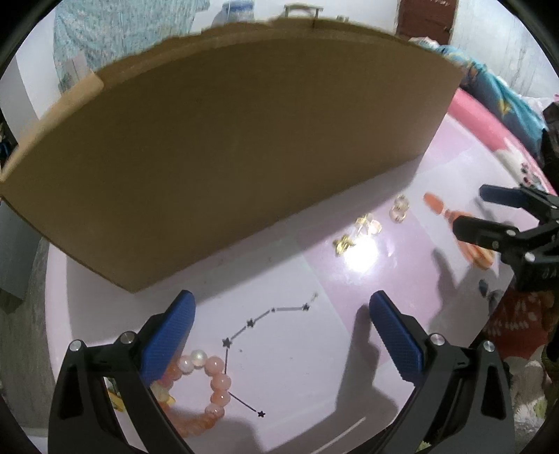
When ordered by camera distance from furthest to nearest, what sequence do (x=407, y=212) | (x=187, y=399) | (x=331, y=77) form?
(x=407, y=212) > (x=187, y=399) > (x=331, y=77)

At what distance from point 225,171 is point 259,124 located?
0.023m

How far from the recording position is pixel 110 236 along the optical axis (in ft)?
0.225

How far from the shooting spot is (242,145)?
7.1 centimetres

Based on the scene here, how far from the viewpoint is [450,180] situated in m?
0.168

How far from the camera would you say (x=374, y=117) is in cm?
9.3

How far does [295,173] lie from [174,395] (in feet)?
0.466

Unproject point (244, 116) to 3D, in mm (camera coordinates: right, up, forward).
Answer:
(-11, 38, 61)

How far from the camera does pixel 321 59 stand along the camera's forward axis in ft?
0.169

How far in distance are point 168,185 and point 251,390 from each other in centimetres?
10.7

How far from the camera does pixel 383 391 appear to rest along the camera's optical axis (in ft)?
0.290

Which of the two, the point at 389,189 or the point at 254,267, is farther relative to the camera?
the point at 389,189

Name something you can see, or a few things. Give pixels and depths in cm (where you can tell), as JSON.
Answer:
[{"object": "large open cardboard box", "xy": [227, 157], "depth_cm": 7.3}, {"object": "pink bead bracelet", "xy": [213, 380]}]

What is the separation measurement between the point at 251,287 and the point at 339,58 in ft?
0.391

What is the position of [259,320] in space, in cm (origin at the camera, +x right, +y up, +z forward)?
(-1.1, -4.7, 11.2)

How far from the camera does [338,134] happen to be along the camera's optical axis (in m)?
0.093

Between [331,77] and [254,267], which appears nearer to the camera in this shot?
[331,77]

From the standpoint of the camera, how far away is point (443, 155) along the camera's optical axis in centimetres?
18.7
